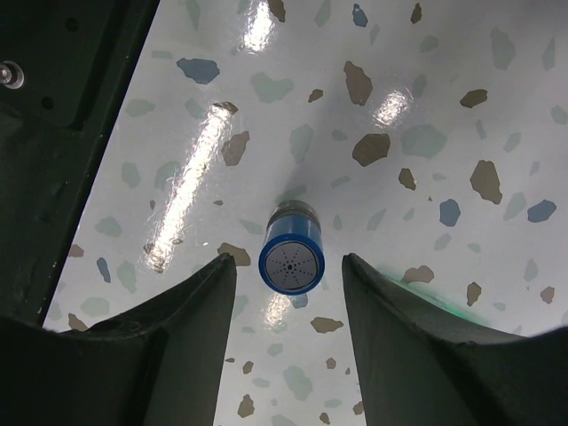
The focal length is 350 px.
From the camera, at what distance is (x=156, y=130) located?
0.19 metres

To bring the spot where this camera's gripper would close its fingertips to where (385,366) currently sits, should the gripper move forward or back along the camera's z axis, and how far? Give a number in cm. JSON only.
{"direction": "back", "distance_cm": 6.8}

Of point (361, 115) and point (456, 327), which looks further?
point (361, 115)

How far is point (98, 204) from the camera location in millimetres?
200

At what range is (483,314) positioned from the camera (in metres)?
0.21

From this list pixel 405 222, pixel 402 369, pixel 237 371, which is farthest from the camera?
pixel 237 371

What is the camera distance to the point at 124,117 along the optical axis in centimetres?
18.7

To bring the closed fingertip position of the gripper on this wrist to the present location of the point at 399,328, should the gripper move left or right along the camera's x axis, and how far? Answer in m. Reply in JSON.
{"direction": "right", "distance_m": 0.024}

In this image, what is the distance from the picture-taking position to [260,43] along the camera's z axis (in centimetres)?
17.6

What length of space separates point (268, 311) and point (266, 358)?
0.03 m

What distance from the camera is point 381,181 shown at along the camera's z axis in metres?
0.19

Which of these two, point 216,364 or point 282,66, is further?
point 282,66

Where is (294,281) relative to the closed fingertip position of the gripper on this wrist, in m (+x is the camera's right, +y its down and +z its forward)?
(0.003, 0.008, -0.005)

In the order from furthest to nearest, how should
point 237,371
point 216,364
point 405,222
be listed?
1. point 237,371
2. point 405,222
3. point 216,364

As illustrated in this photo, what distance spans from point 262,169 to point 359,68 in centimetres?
7.3

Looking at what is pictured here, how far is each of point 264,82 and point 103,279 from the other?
0.15m

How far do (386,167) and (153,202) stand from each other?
132 mm

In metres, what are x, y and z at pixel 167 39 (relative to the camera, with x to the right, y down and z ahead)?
(-0.063, -0.091, 0.176)

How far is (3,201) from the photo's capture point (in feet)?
0.65

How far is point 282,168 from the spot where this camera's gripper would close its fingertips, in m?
0.06

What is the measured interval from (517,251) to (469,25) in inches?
4.95

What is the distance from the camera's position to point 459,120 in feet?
0.60

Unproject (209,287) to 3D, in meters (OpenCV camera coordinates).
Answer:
(-0.024, 0.020, 0.102)

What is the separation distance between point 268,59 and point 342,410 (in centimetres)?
22.2

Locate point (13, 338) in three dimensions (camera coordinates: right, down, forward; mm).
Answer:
(-29, 12, 35)

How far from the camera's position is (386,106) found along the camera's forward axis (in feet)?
0.60

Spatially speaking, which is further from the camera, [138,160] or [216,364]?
[138,160]
